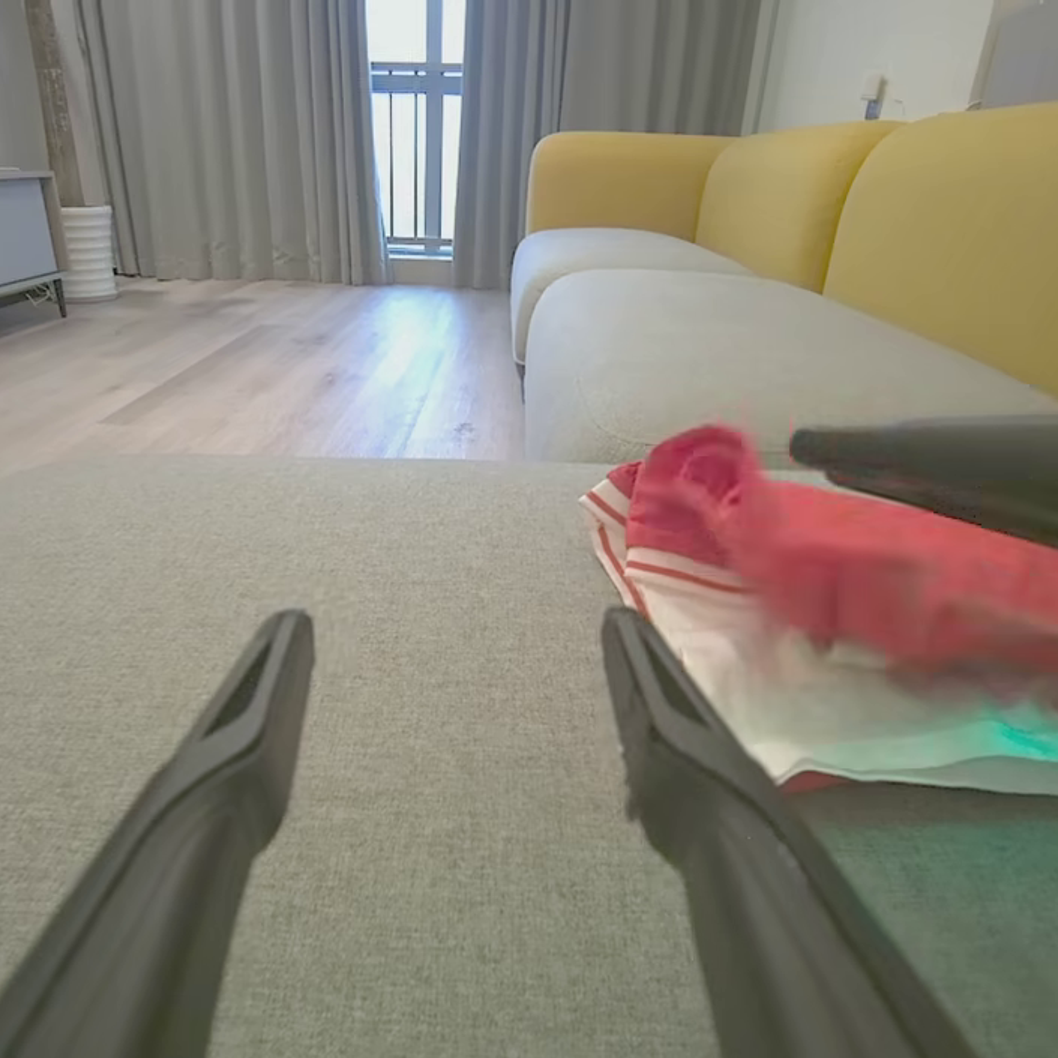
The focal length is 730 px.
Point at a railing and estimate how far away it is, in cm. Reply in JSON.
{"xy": [416, 87], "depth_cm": 336.9}
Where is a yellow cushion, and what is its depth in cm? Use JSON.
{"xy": [1016, 245], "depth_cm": 93.1}
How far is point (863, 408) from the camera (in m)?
0.667
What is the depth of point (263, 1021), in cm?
16.9
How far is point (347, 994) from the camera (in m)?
0.174
